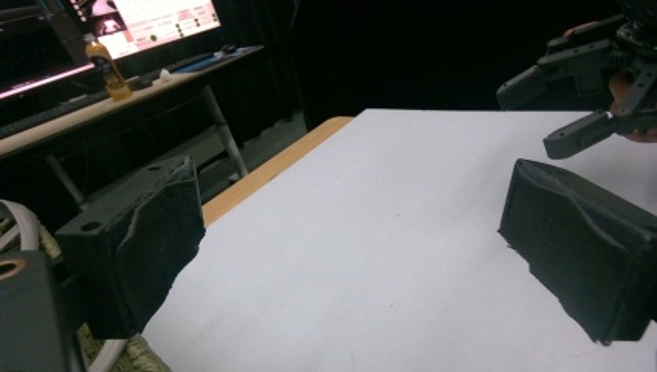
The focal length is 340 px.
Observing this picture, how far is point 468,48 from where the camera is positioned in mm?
866

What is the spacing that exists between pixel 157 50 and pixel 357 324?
1.923 m

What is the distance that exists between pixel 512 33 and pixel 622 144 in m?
0.504

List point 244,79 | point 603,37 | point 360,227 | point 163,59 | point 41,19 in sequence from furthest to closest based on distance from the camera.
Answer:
point 244,79 > point 163,59 > point 41,19 > point 360,227 > point 603,37

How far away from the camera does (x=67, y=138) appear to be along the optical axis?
0.950 meters

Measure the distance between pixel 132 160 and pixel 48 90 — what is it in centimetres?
47.7

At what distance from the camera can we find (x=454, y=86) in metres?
0.943

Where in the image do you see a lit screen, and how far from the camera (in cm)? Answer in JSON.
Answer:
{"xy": [154, 20], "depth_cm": 154.5}

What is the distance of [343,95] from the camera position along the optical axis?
133.0cm

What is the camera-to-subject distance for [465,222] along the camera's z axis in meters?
0.336

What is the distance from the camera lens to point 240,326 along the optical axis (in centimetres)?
29.6

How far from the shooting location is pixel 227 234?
429 mm

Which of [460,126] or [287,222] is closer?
[287,222]

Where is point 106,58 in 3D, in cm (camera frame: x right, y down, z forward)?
(-73.4, -42.3, 110.5)

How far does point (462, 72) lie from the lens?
906 mm

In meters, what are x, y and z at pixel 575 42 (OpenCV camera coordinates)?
(0.210, -0.121, 0.281)

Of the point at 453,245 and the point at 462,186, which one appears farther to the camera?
the point at 462,186

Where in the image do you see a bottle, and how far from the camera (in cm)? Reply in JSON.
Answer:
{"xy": [104, 70], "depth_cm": 111.1}

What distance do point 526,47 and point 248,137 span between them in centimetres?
198.6
